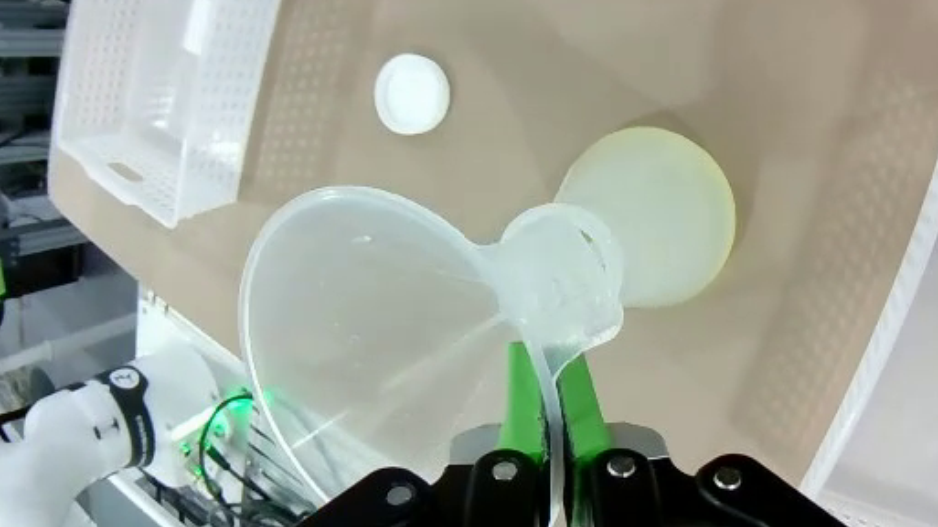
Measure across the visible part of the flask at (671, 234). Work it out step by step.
Actual size ≈ 10.7 cm
Opposite edges: (605, 135), (707, 288)
Size in pixels = √((707 − 605)² + (288 − 135)²) = 184 px
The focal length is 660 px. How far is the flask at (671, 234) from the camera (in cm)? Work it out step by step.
Depth = focal length × actual size ÷ size in pixels = 660 × 10.7 ÷ 184 = 38.4 cm
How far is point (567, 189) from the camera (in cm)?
39.8
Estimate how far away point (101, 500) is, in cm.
85.6
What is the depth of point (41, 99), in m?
1.784
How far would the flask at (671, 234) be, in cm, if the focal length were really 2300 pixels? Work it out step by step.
Depth = focal length × actual size ÷ size in pixels = 2300 × 10.7 ÷ 184 = 133.8 cm
